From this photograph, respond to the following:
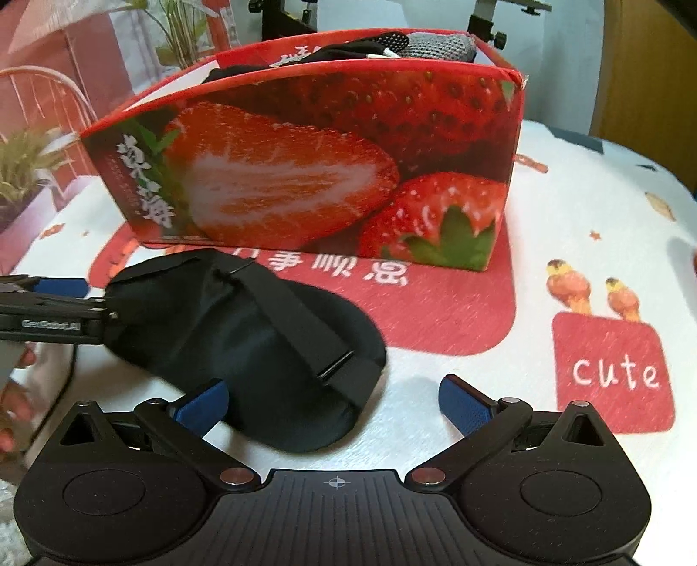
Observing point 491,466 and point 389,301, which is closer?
point 491,466

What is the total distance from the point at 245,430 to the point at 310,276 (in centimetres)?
10.9

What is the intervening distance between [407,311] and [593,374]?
4.82 inches

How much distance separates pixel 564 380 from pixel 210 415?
0.177 metres

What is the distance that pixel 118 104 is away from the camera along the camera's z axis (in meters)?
0.440

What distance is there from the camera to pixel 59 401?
181 mm

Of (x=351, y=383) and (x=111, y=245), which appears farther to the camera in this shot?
(x=111, y=245)

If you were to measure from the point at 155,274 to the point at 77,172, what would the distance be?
0.431 m

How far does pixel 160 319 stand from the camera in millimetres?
203

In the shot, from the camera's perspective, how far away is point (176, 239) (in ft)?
0.845

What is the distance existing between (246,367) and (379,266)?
0.349 feet

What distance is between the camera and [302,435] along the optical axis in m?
0.146

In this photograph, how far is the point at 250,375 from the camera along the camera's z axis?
0.554 ft

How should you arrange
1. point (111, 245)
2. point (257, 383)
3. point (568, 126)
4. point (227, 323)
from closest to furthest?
point (257, 383)
point (227, 323)
point (111, 245)
point (568, 126)

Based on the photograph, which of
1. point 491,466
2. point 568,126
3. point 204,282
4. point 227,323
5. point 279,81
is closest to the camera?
point 491,466

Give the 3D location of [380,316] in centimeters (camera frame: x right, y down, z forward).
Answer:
(2.8, 0.6, 19.0)

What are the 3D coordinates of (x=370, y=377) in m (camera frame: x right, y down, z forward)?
(0.018, 0.034, 0.150)

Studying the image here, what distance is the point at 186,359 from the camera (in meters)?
0.185

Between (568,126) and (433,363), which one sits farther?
(568,126)

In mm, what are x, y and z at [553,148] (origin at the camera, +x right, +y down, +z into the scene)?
(274, -197, 301)

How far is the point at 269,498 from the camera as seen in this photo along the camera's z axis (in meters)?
0.051

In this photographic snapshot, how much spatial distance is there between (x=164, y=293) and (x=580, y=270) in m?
0.304

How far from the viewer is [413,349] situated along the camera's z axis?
0.174 m
